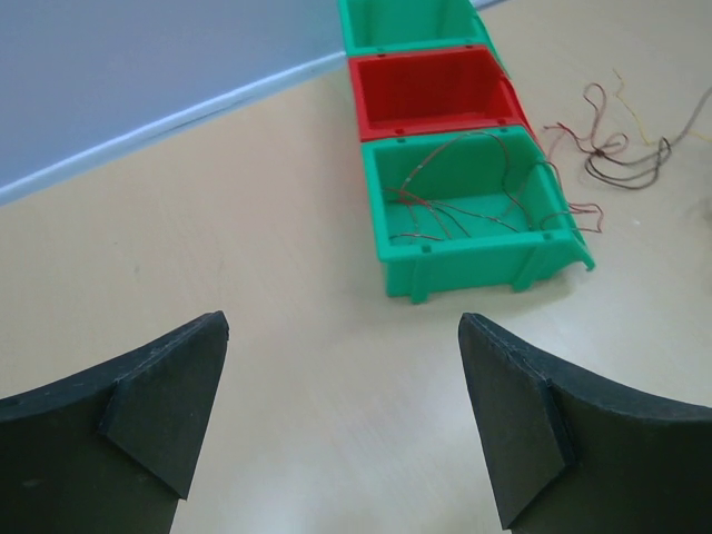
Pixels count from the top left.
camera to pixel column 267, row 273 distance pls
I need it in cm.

Pixel column 267, row 273 sits about 39.7 centimeters away.

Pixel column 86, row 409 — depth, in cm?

7.4 centimeters or so.

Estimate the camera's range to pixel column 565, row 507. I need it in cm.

Roughly 7.6 centimeters from the viewpoint.

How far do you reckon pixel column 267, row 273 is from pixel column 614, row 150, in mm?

Looks like 383 millimeters.

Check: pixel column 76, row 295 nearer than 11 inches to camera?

no

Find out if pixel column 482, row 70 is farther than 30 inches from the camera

no

